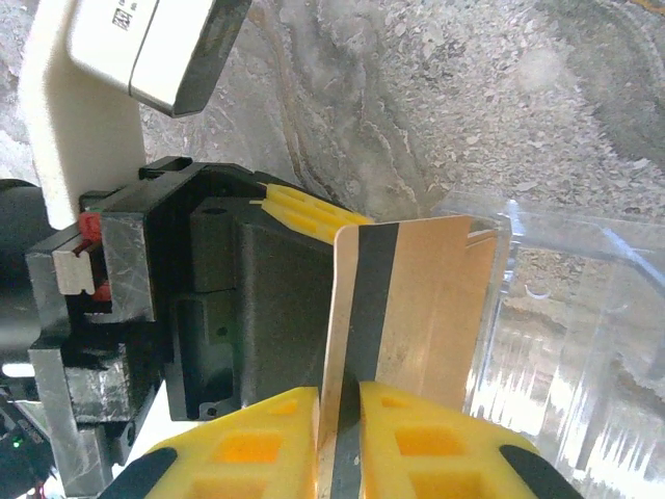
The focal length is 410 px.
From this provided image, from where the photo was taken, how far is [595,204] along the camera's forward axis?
120 millimetres

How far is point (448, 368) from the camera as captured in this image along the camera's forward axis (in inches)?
4.76

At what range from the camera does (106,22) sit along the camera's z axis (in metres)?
0.081

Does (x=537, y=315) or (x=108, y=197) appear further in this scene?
(x=537, y=315)

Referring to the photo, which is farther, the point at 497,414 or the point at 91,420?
the point at 497,414

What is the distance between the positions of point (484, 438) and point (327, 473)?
0.135ft

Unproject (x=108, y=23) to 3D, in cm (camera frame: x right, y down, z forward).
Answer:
(-4.6, -4.6, 8.1)

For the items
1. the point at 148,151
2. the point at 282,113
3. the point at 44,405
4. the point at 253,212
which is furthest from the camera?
the point at 148,151

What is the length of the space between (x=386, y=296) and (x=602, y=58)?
0.092 m

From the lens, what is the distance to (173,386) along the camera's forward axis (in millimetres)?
110

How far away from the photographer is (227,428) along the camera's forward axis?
71mm

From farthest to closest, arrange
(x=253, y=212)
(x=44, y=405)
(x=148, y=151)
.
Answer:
(x=148, y=151) > (x=253, y=212) > (x=44, y=405)

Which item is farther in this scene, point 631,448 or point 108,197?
point 631,448

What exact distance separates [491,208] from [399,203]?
0.033 meters

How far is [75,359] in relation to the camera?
8.0 centimetres

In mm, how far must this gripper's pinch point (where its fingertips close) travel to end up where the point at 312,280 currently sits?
29

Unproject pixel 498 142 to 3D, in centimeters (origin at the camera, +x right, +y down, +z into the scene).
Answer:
(5.3, -3.5, 13.0)

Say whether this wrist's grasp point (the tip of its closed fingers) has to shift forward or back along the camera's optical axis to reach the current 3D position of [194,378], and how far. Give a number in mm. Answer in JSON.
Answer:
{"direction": "forward", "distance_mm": 19}

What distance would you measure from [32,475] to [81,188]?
47.7 cm

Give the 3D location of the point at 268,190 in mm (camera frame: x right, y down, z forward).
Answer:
(-21, -19, 131)

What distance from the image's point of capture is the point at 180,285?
0.337 ft

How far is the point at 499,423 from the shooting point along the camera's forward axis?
0.495ft

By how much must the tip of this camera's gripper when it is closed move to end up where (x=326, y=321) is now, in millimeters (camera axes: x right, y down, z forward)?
(-3, -17, 10)

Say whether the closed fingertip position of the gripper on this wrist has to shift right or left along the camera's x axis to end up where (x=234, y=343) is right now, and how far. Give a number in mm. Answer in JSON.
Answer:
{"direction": "left", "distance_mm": 28}

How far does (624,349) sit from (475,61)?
0.333 ft

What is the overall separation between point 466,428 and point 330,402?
29 millimetres

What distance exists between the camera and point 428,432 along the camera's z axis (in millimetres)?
71
